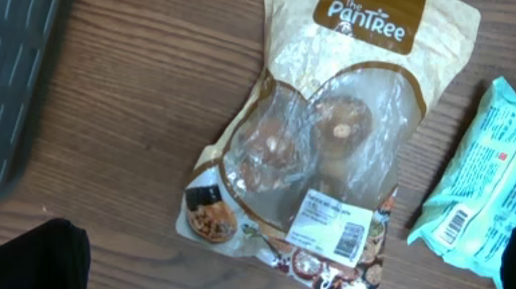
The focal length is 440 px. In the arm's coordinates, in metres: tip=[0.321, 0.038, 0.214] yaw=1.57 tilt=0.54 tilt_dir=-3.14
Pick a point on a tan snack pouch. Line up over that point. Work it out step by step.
Tan snack pouch: at (291, 190)
Where the gripper would land: (289, 167)
Error right in the picture ≈ 0.001 m
Error up in the picture ≈ -0.015 m
Picture right, in the arm's axes = (cos(yaw), sin(yaw)) = (cos(1.57), sin(1.57)) = (0.001, 1.000)
Picture up, in the arm's axes = (-sin(yaw), cos(yaw)) = (-1.000, 0.001)
Move = error right · picture right + error up · picture up = 0.001 · (0.001, 1.000) + (-0.015) · (-1.000, 0.001) = (0.015, 0.001) m
New position = tip + move = (0.321, 0.038) + (0.015, 0.001) = (0.336, 0.039) m
Distance to move = √(0.015² + 0.001²) = 0.015 m
Lined up before moving (within 0.02 m)? 0.015 < 0.02, so yes
